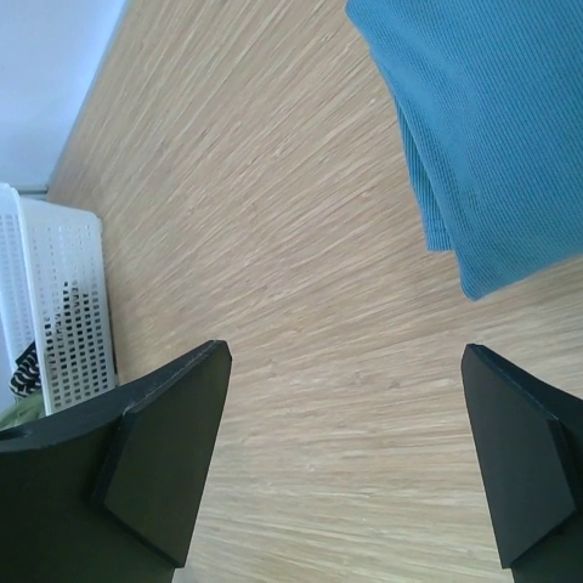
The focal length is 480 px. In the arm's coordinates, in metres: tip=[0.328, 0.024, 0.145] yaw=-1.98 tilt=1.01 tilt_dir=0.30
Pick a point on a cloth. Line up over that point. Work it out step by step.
Cloth: pixel (566, 124)
Spot straight below the gripper: (533, 295)
Error right in the picture ≈ 0.026 m
Error up in the picture ≈ 0.076 m
Picture right, in the arm's axes = (cos(yaw), sin(yaw)) = (cos(-1.98), sin(-1.98)) = (-0.398, -0.917)
Picture up, in the arm's axes = (-sin(yaw), cos(yaw)) = (0.917, -0.398)
Move = error right · picture right + error up · picture up = 0.026 · (-0.398, -0.917) + 0.076 · (0.917, -0.398) = (0.059, -0.054) m
New position = tip + move = (0.328, 0.024) + (0.059, -0.054) = (0.387, -0.030) m
Distance to move = √(0.059² + (-0.054)²) = 0.080 m
Lined up before the move (within 0.02 m)? 0.080 ≥ 0.02, so no
